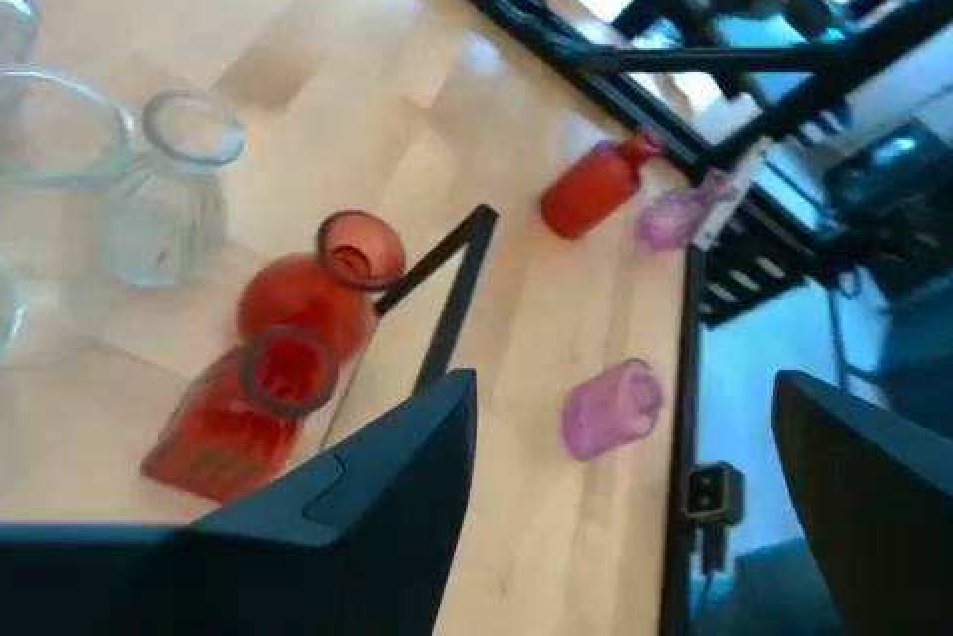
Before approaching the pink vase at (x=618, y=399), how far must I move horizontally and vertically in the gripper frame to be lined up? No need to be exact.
right by 0.03m / down by 0.19m

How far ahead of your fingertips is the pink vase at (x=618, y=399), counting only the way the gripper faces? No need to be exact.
0.33m

